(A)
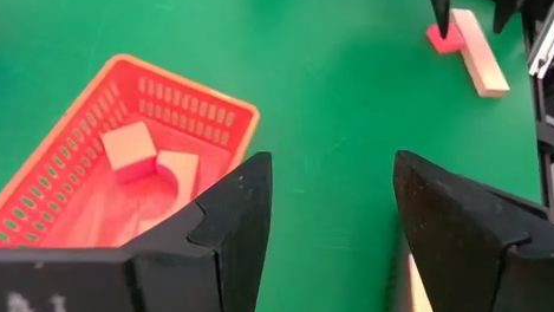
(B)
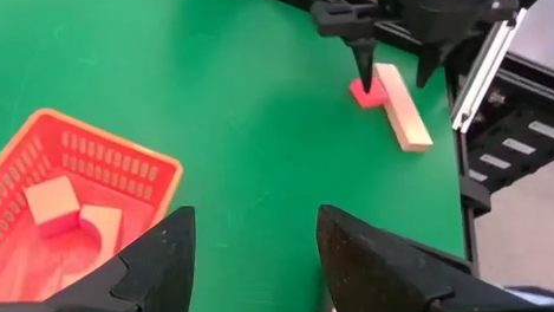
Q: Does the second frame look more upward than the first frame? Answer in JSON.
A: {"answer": "yes"}
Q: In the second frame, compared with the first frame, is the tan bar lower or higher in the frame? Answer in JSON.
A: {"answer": "lower"}
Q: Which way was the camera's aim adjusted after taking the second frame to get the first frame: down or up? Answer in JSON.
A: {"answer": "down"}
